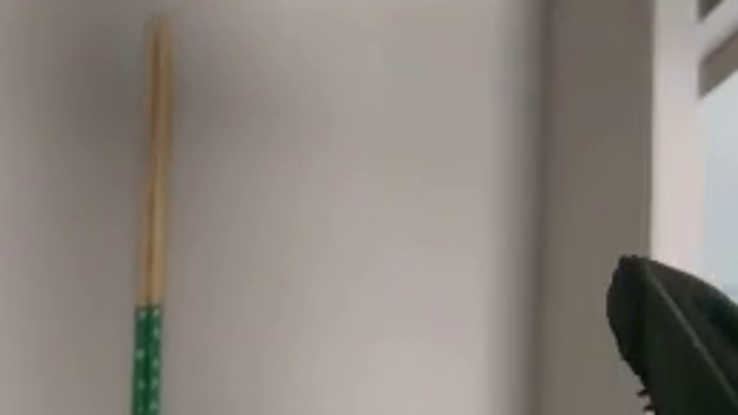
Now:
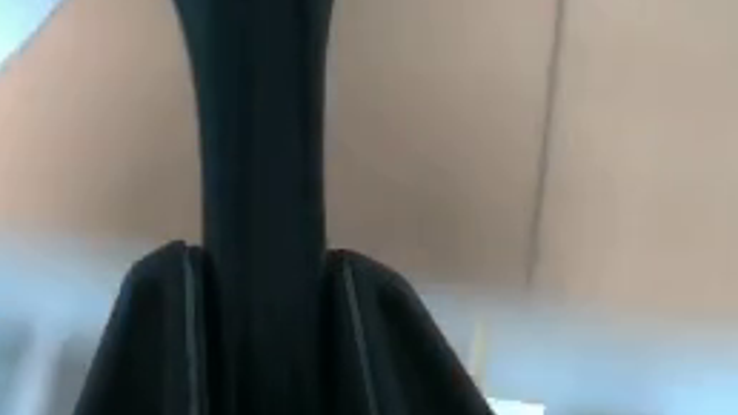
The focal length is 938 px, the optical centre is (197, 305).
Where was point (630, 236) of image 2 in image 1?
out of view
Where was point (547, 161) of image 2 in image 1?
out of view
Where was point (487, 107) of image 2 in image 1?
out of view
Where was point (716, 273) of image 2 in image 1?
out of view
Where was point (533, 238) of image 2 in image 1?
out of view
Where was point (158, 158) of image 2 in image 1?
out of view
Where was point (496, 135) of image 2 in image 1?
out of view
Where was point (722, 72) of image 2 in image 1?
out of view
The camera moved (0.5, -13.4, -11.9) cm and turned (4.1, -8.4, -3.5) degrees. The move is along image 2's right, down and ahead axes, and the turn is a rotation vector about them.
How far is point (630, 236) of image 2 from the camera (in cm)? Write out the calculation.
In image 1: out of view, so can't triangulate
Estimated depth ≈ 22.8 cm
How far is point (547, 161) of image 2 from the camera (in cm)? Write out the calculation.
In image 1: out of view, so can't triangulate
Estimated depth ≈ 23.4 cm
